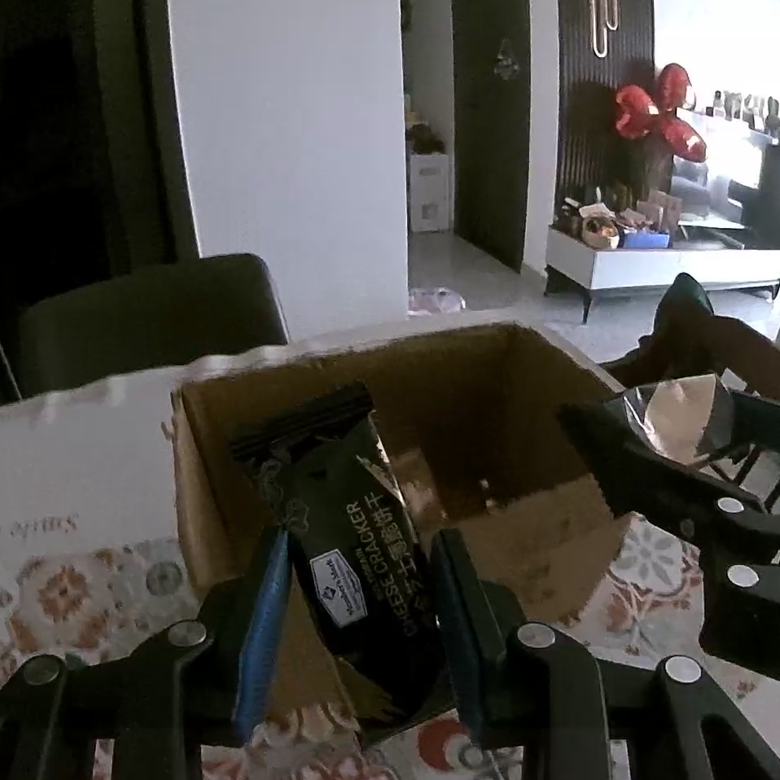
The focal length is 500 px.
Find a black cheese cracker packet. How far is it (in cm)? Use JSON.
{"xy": [358, 554], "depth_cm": 11.7}
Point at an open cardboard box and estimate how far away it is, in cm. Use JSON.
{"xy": [521, 383], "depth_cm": 34.1}
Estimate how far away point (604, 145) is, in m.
2.110
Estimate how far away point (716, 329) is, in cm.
54.5
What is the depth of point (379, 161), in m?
1.256
